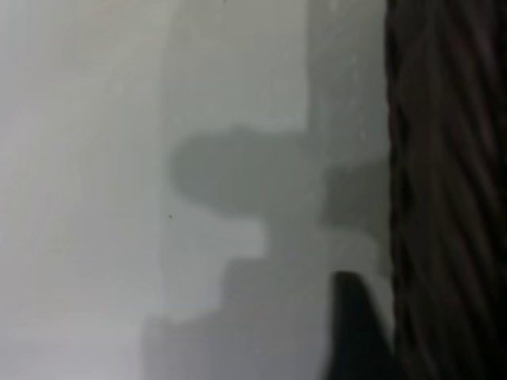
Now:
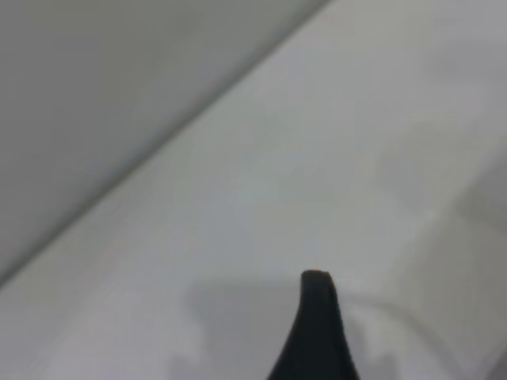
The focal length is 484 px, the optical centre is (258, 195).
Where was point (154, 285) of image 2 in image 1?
out of view
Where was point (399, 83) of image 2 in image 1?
out of view
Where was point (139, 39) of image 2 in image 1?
out of view
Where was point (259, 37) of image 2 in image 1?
out of view
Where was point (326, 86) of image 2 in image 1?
out of view
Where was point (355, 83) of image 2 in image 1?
out of view
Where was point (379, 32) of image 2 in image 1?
out of view
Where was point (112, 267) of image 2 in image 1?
out of view
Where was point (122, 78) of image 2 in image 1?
out of view
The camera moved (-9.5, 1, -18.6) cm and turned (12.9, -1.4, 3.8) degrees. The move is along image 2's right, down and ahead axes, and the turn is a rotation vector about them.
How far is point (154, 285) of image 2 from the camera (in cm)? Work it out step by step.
Same point in image 1: out of view, so can't triangulate
Depth by eye ≈ 37.4 cm
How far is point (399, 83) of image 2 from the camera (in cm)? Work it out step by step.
Same point in image 1: out of view, so can't triangulate
Depth by eye ≈ 40.1 cm
